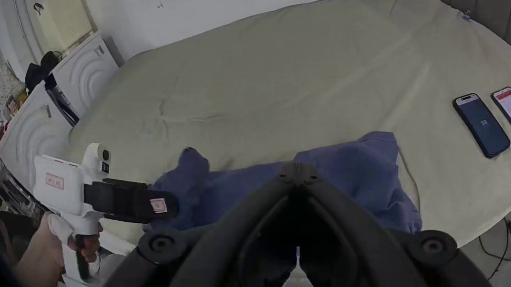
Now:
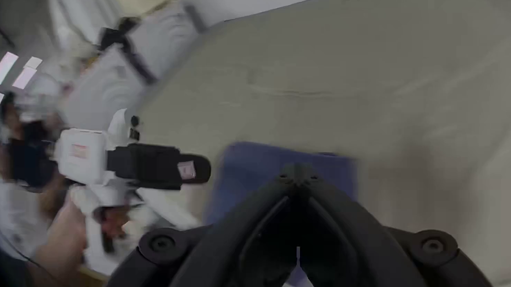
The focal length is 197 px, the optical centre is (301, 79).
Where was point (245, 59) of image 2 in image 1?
[160, 91]
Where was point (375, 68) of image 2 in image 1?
[268, 88]
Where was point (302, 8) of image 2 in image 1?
[212, 36]
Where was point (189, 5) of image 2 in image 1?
[108, 38]
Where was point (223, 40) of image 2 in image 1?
[140, 73]
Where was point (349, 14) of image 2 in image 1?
[252, 40]
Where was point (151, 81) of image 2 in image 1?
[78, 120]
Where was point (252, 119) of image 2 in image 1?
[167, 146]
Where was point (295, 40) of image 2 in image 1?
[203, 69]
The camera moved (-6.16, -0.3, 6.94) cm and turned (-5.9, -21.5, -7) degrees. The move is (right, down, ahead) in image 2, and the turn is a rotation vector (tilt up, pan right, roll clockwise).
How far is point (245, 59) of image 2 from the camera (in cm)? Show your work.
In image 1: (160, 91)
Lens distortion: too large to triangulate
Depth by eye ≈ 68.3 cm
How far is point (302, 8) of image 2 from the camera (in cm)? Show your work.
In image 1: (212, 36)
Lens distortion: too large to triangulate
Depth by eye ≈ 97.5 cm
